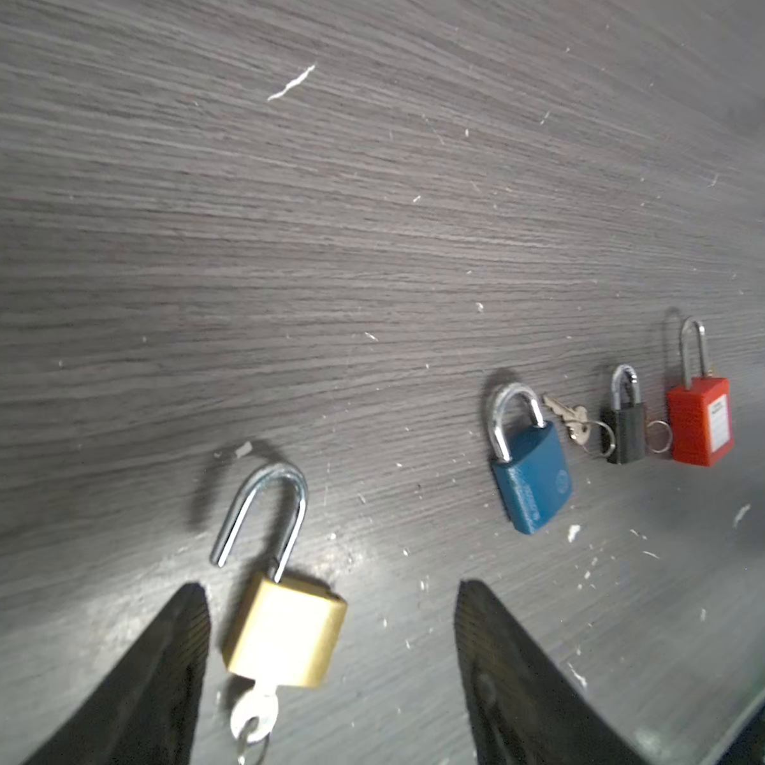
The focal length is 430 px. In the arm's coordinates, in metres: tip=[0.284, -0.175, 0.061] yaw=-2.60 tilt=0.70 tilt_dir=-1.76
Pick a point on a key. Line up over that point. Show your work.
Key: pixel (255, 719)
Where the gripper would land: (245, 538)
Gap right in the image ≈ 0.004 m
Gap up in the image ≈ -0.057 m
Image right, in the arm's axes = (cos(yaw), sin(yaw)) = (cos(-2.60), sin(-2.60)) = (-0.857, -0.516)
Image up, in the arm's axes = (-sin(yaw), cos(yaw)) = (0.516, -0.857)
Move = gap right × image right + gap up × image up = 0.004 × (-0.857, -0.516) + (-0.057) × (0.516, -0.857) = (-0.033, 0.047) m
Goal = tip + move = (0.284, -0.175) + (-0.033, 0.047) = (0.251, -0.128) m
Length of the move = √((-0.033)² + 0.047²) = 0.057 m
Lined up before moving (within 0.02 m)? 0.057 ≥ 0.02, so no
